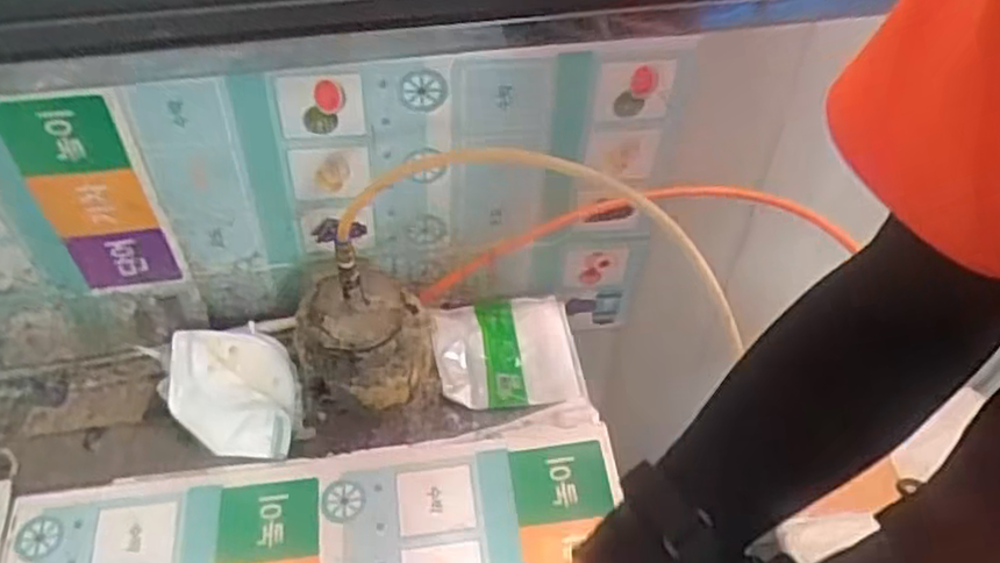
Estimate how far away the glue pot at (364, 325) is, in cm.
73.3
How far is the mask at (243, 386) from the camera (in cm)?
77.3
